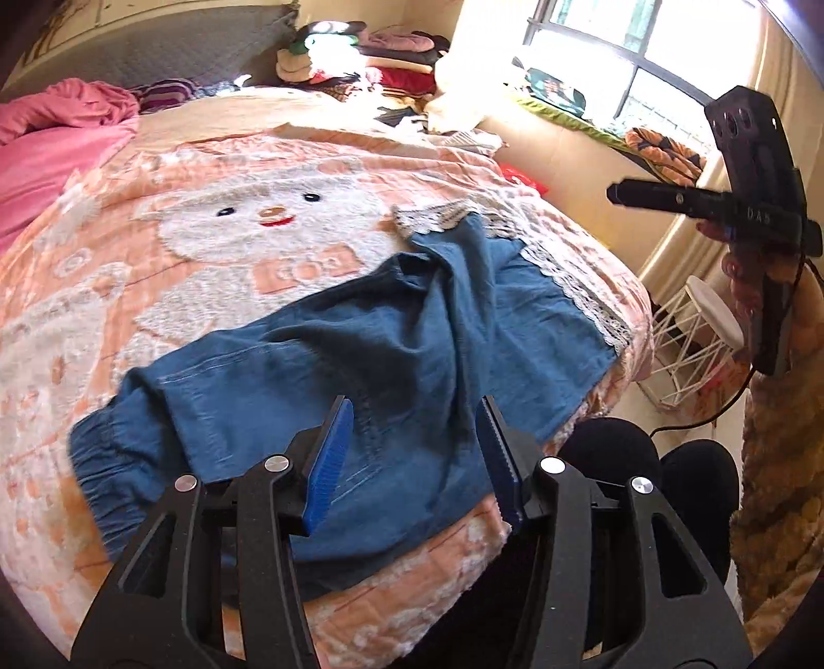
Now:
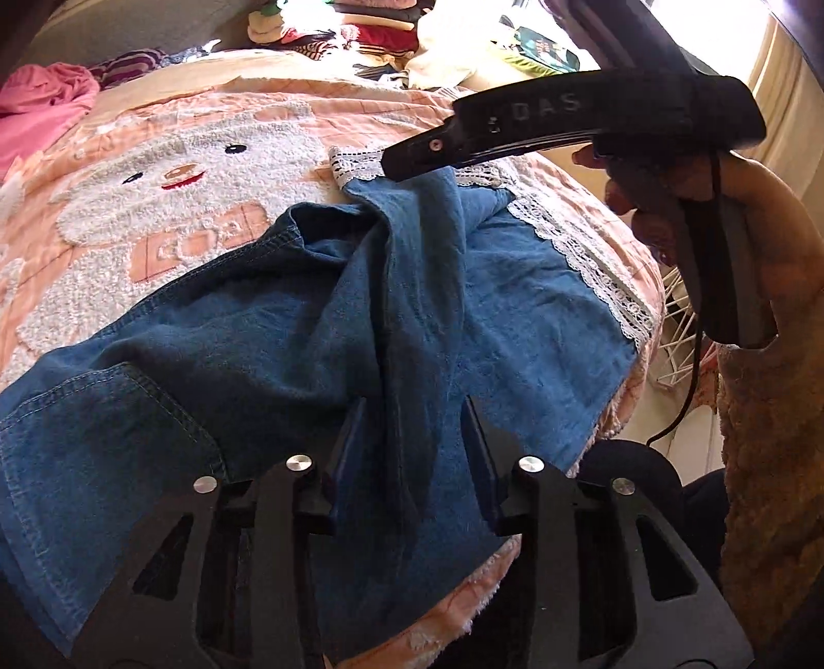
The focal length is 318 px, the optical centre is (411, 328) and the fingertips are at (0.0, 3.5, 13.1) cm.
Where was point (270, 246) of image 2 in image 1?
[383, 277]
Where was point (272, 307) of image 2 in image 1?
[387, 313]
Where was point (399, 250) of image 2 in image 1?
[459, 284]
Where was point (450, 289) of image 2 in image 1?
[486, 307]
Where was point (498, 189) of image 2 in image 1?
[514, 239]
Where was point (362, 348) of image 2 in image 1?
[446, 337]
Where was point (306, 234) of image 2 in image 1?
[404, 272]
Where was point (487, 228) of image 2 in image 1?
[507, 269]
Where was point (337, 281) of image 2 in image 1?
[423, 301]
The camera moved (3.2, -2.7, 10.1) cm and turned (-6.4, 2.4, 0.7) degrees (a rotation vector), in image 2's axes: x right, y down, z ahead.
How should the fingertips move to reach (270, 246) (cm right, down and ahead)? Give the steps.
Same point in image 1: (383, 277)
Lens distortion: too large to triangulate
Depth: about 13.2 cm
Right of the camera: about -6.4 cm
Down from the camera: about -3.7 cm
From the fingertips = (right, down, depth) - fingertips = (-6.4, -3.7, 13.2) - (0.0, 3.5, 13.1) = (-6.4, -7.2, 0.1) cm
Between the fingers? no
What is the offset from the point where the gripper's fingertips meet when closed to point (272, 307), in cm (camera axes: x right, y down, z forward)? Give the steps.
Same point in image 1: (387, 313)
Lens distortion: too large to triangulate
Depth: about 12.6 cm
Right of the camera: about -5.9 cm
Down from the camera: about -0.9 cm
From the fingertips = (right, down, depth) - fingertips = (-5.9, -0.9, 12.6) - (0.0, 3.5, 13.1) = (-5.9, -4.4, -0.5) cm
Between the fingers? no
